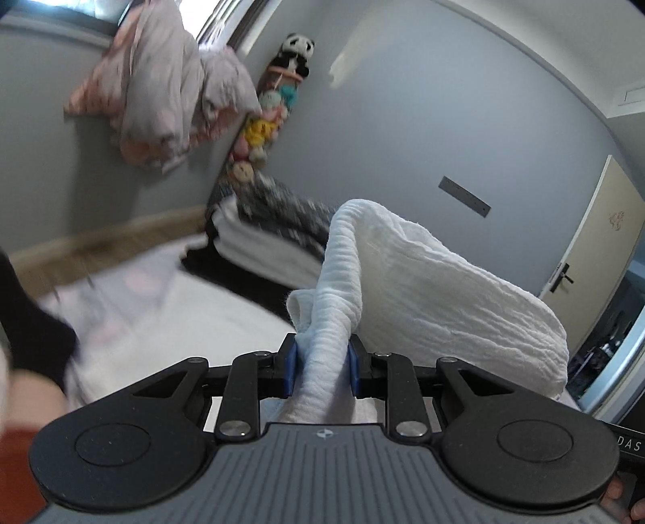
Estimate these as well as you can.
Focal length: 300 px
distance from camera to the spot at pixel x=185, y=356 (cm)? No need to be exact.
33 cm

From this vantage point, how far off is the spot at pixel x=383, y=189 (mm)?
2012 mm

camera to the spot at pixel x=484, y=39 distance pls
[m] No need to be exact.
1.55 m

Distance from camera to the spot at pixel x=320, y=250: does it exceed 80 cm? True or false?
False

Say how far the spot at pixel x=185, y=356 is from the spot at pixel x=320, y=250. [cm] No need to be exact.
28 cm

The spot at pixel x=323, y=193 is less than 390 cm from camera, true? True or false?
True

